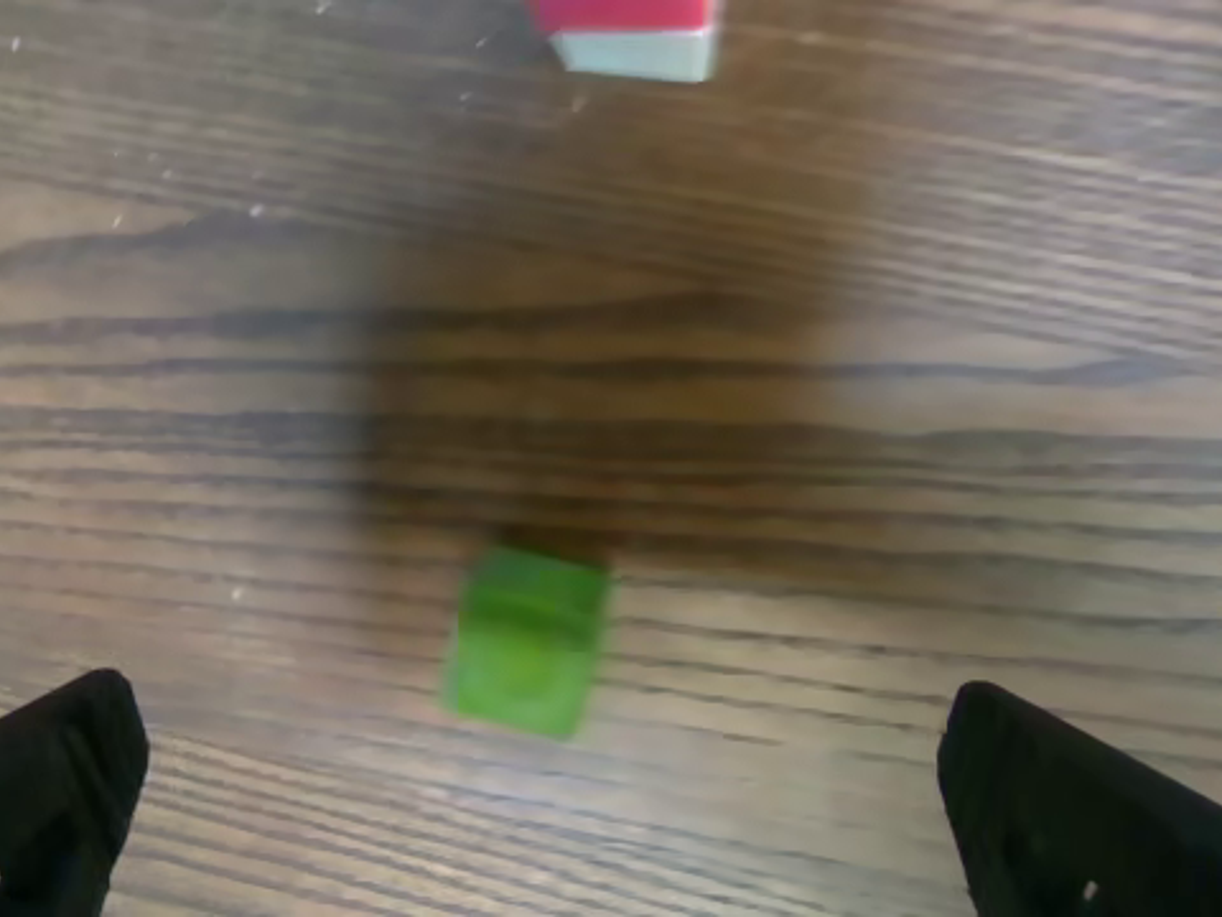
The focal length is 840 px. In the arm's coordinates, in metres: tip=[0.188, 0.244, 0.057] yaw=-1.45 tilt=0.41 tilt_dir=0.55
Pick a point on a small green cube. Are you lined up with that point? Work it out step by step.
Small green cube: at (528, 635)
Going straight down, the gripper lands at: (597, 590)
Error right in the picture: about -0.012 m
Error up in the picture: about -0.007 m
Picture right, in the arm's axes = (cos(yaw), sin(yaw)) = (cos(-1.45), sin(-1.45)) = (0.121, -0.993)
Picture up, in the arm's axes = (-sin(yaw), cos(yaw)) = (0.993, 0.121)
Move = error right * picture right + error up * picture up = -0.012 * (0.121, -0.993) + (-0.007) * (0.993, 0.121) = (-0.008, 0.011) m
New position = tip + move = (0.188, 0.244) + (-0.008, 0.011) = (0.180, 0.255) m
Distance to move = sqrt((-0.008)^2 + 0.011^2) = 0.014 m
Lined up (within 0.02 m)? 0.014 < 0.02, so yes
